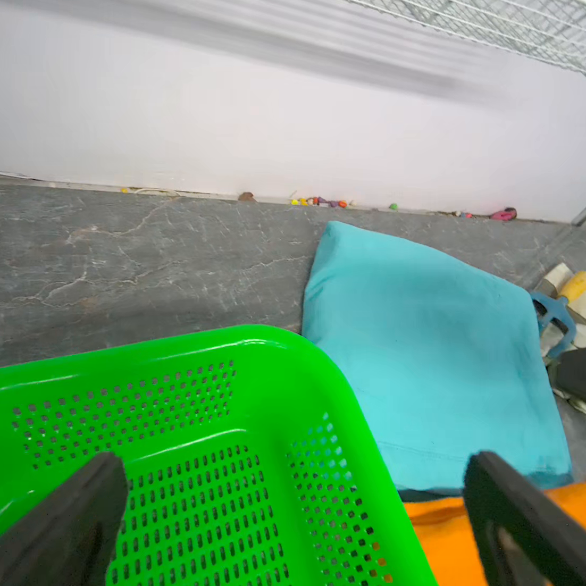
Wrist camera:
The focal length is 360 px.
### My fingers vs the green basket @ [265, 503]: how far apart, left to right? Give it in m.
left: 0.018

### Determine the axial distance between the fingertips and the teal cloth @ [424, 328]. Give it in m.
0.252

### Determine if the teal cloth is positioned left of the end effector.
No

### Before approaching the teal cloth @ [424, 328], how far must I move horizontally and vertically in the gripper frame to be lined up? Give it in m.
right: 0.146 and down: 0.139

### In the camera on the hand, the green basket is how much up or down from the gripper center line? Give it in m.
down: 0.183

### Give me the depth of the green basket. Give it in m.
0.271

